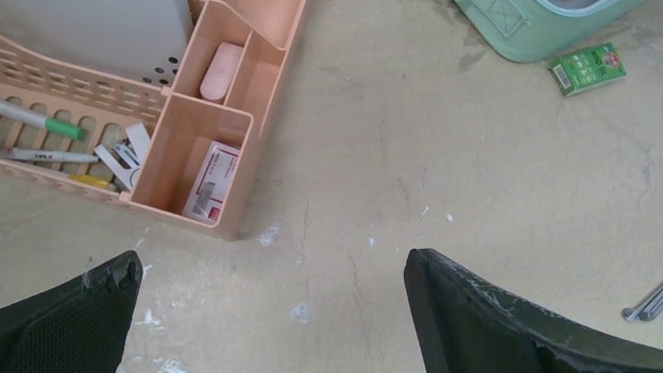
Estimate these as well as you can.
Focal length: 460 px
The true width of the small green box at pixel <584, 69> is 3.6 cm.
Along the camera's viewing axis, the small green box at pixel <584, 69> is 40.8 cm out.
